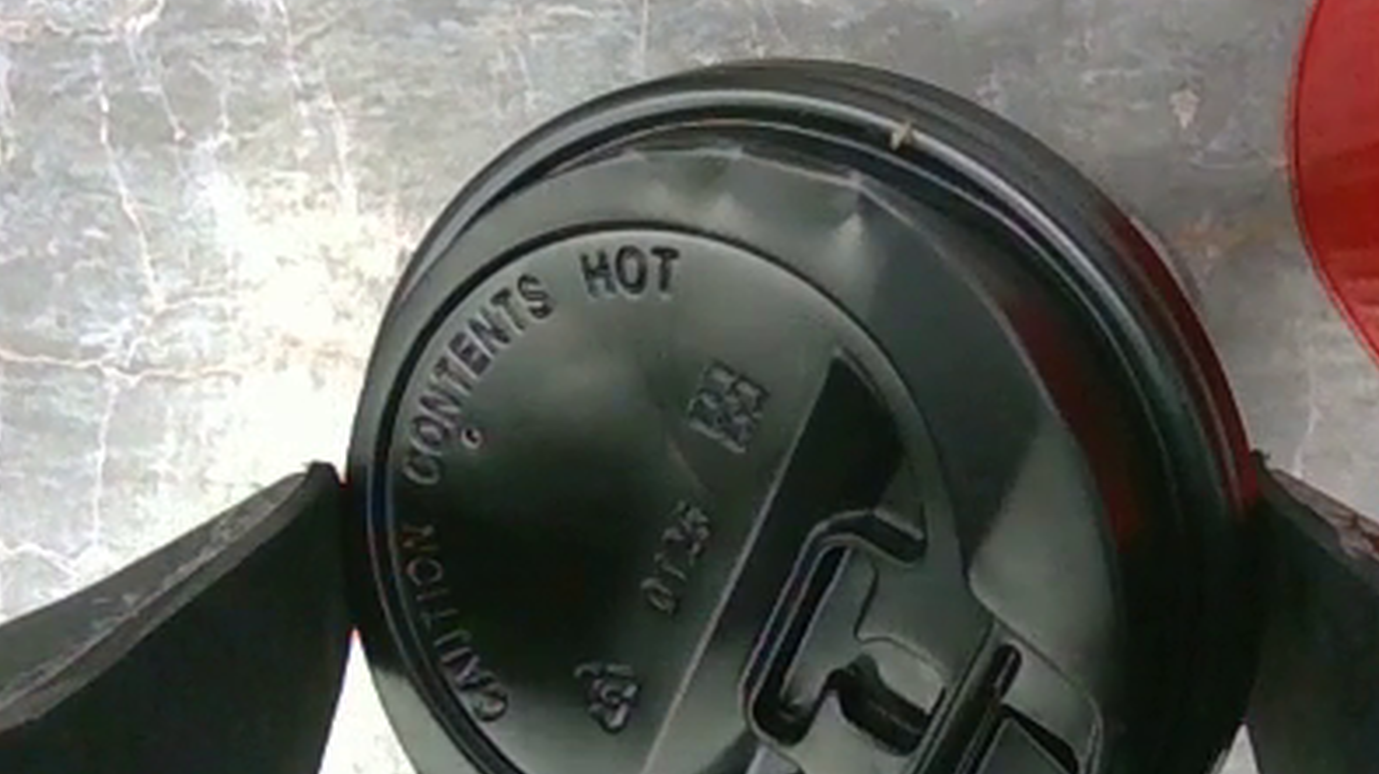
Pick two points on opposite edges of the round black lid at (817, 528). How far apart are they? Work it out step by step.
Physical size ≈ 8.4 cm
Endpoints: (380, 688), (1218, 383)
Size in the image = √((1218 − 380)² + (688 − 383)²) = 892 px
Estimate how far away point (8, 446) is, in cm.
24.7
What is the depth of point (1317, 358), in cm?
23.1
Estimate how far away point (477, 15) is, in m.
0.238
